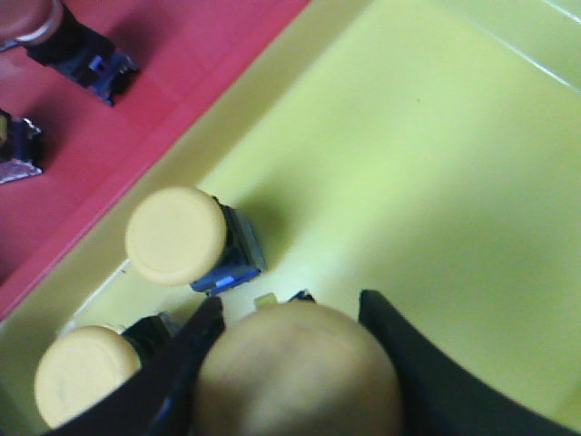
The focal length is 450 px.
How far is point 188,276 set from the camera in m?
0.16

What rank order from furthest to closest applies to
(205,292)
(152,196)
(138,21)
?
(138,21) > (205,292) > (152,196)

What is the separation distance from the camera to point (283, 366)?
8.0cm

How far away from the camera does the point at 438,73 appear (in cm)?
23.9

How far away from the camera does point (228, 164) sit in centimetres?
25.0

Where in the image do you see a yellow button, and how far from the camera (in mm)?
(300, 372), 79 mm

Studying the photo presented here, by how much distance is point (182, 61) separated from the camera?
0.878ft

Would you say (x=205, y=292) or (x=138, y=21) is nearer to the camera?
(x=205, y=292)

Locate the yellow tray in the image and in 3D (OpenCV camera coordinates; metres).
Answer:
(418, 163), at (0.067, -0.022, 0.230)

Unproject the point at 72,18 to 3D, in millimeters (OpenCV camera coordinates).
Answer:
(-107, -94, 224)

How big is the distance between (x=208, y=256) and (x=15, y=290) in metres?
0.12

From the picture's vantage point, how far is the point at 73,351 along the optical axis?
164 mm

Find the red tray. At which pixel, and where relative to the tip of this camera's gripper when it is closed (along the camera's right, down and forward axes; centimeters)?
[182, 74], offset (-6.5, -11.1, 14.9)

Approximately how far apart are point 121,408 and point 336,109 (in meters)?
0.20

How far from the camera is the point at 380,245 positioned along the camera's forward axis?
8.83 inches

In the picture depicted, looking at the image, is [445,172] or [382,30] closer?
[445,172]

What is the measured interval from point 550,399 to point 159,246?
178 millimetres

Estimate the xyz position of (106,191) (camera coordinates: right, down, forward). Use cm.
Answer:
(-9.1, -0.8, 22.5)

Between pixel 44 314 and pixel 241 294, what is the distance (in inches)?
4.04

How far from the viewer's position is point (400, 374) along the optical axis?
0.08m
